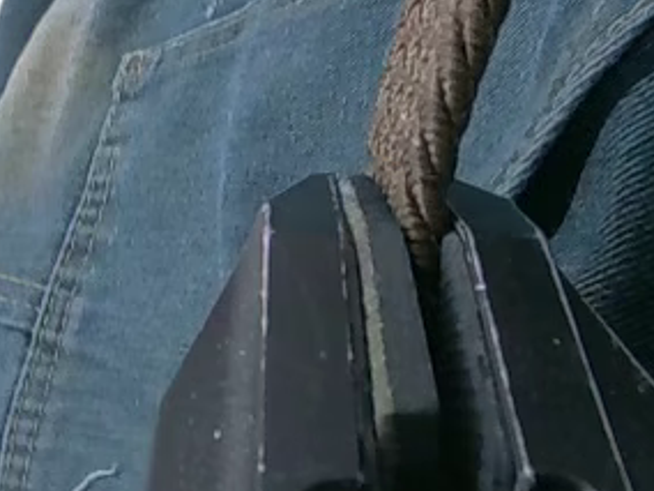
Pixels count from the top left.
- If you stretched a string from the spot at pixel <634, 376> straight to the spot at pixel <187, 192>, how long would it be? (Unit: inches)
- A string stretched from the spot at pixel <634, 376> to the spot at pixel <187, 192> would measure 6.6 in.
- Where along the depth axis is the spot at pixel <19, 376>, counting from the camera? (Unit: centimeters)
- In this image, the depth of the spot at pixel <19, 376> is roughly 22.9 cm.
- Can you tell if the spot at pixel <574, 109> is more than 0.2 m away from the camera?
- No.
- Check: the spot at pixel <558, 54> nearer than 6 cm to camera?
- No.
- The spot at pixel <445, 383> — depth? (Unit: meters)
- The spot at pixel <445, 383> has a depth from the camera of 0.069 m.
